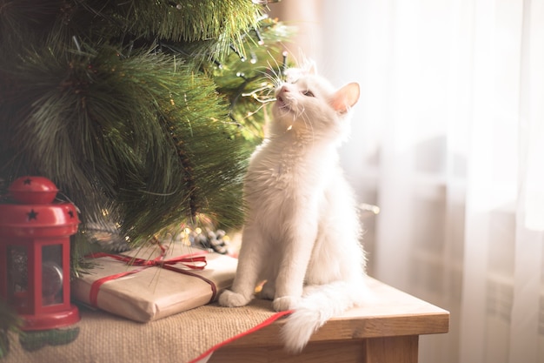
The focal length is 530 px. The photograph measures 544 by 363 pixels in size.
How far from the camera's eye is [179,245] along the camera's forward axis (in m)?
1.12

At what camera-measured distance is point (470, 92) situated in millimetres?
1200

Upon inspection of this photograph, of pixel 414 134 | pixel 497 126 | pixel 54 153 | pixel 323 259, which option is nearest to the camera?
pixel 54 153

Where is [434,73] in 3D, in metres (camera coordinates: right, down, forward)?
(0.40, -0.27, 1.32)

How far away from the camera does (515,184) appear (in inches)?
44.7

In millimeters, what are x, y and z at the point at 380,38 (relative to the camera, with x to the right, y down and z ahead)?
(304, -401, 1495)

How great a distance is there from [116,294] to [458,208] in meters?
0.84

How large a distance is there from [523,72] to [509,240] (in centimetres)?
35

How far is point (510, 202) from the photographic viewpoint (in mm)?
1140

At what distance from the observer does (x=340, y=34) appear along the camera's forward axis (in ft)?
5.25

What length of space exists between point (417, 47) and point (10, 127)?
1.03 meters

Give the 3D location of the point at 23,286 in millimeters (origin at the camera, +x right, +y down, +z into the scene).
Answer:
(-328, 138, 700)

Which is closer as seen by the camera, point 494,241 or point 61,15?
point 61,15

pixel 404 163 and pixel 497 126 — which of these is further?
pixel 404 163

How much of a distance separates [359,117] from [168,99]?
961mm

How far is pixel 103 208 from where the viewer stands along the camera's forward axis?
2.50 feet

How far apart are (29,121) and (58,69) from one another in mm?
69

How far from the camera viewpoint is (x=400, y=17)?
4.55 ft

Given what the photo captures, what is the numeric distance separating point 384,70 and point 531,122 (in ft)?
1.70

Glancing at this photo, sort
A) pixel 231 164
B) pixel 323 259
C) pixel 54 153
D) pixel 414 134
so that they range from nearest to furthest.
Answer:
1. pixel 54 153
2. pixel 231 164
3. pixel 323 259
4. pixel 414 134

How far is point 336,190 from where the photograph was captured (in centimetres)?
92

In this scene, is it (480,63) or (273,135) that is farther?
(480,63)

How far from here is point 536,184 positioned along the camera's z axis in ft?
3.42
